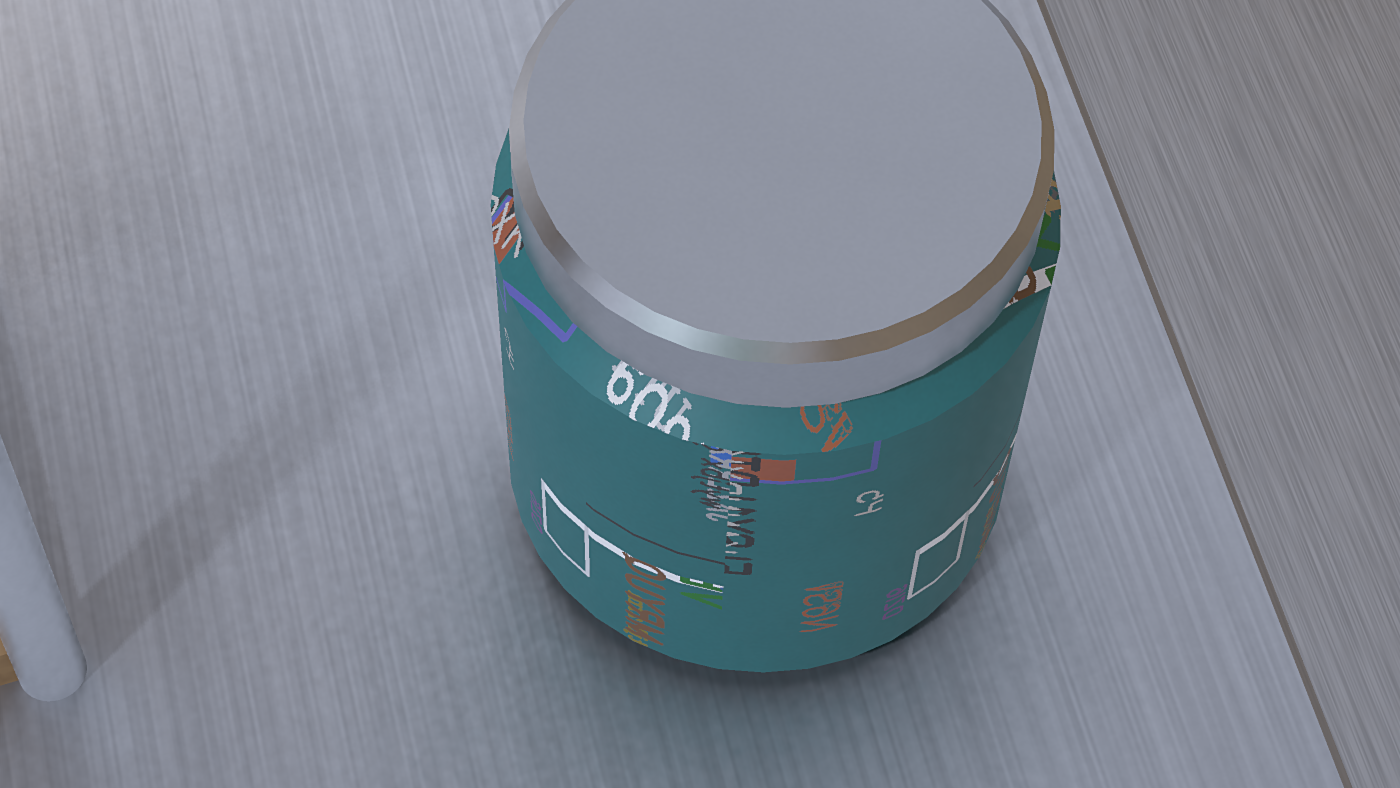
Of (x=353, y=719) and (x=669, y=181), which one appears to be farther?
(x=353, y=719)

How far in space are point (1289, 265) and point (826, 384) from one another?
1.223 meters

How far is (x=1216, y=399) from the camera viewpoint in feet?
4.968

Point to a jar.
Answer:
[770, 311]

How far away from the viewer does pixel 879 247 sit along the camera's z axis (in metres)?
0.376

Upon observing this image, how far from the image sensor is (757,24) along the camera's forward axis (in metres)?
0.394

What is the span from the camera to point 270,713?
1.455 feet

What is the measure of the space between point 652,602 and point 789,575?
0.084 ft

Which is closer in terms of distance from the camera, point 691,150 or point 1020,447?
point 691,150

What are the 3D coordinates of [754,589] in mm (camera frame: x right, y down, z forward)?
(8, 28, 418)

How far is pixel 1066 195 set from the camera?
1.624 ft

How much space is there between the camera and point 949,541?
1.406 ft

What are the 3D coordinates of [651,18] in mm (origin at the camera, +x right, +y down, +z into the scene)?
(-7, -51, 394)

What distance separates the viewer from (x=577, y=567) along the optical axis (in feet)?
1.435

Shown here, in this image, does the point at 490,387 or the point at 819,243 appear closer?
the point at 819,243

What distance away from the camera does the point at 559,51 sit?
0.391 metres

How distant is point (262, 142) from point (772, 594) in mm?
136

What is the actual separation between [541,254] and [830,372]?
1.64 inches
